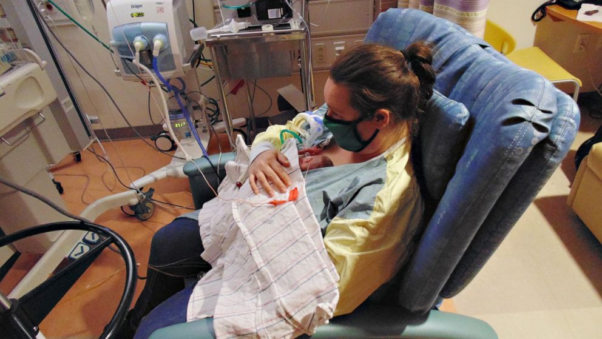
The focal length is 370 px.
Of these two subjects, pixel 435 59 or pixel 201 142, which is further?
pixel 201 142

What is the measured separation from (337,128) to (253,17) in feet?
3.57

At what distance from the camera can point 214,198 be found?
3.75ft

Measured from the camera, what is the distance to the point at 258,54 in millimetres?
2039

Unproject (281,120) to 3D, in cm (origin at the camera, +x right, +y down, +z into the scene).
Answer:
(-11, -29, 215)

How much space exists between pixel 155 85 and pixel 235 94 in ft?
2.82

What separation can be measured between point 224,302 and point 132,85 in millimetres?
2060

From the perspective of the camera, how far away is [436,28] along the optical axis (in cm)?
94

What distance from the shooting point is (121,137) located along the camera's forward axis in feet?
8.70

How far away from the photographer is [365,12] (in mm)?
2201

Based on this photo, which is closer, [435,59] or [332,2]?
[435,59]

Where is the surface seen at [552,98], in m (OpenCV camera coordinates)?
(0.40, -0.11, 0.58)

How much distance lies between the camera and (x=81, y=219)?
89cm

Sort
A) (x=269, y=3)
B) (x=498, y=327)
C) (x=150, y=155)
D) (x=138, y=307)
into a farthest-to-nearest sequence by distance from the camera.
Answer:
1. (x=150, y=155)
2. (x=269, y=3)
3. (x=498, y=327)
4. (x=138, y=307)

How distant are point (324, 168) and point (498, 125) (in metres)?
0.50

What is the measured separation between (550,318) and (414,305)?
94cm

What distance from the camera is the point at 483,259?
0.71 meters

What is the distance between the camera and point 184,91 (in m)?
2.04

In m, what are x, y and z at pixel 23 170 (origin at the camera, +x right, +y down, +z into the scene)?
(-1.10, 0.00, 1.47)

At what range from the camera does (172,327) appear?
2.38 ft

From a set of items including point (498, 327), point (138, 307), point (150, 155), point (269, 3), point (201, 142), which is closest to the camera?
point (138, 307)

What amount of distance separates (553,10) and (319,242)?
2.17 meters
